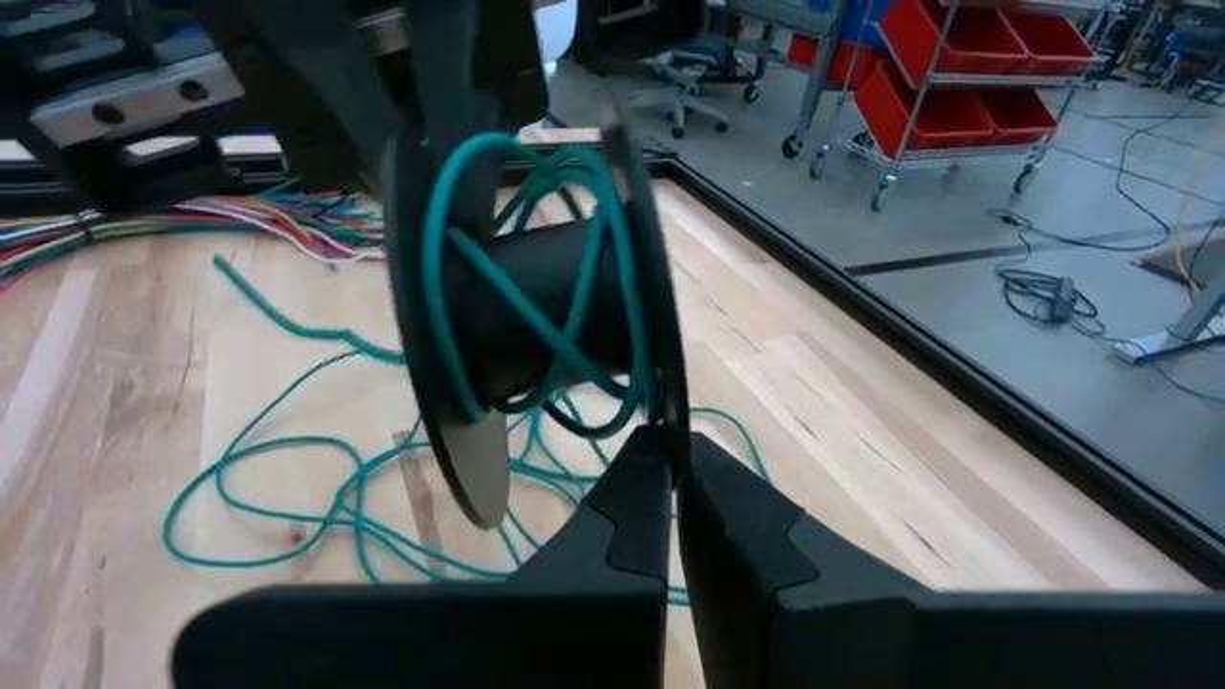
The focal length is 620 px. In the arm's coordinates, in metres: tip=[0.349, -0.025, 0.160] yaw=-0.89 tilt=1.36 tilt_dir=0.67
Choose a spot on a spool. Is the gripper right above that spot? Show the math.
Spool: pixel (546, 288)
Going straight down, the gripper lands at: (675, 452)
Gap right in the picture ≈ -0.024 m
Gap up in the picture ≈ 0.018 m
Picture right, in the arm's axes = (cos(yaw), sin(yaw)) = (cos(-0.89), sin(-0.89)) = (0.629, -0.777)
Picture up, in the arm's axes = (-sin(yaw), cos(yaw)) = (0.777, 0.629)
Move = gap right × picture right + gap up × picture up = -0.024 × (0.629, -0.777) + 0.018 × (0.777, 0.629) = (-0.001, 0.030) m
Goal = tip + move = (0.349, -0.025) + (-0.001, 0.030) = (0.348, 0.005) m
Length of the move = √((-0.001)² + 0.030²) = 0.030 m
Lined up (within 0.02 m)? 0.030 ≥ 0.02, so no
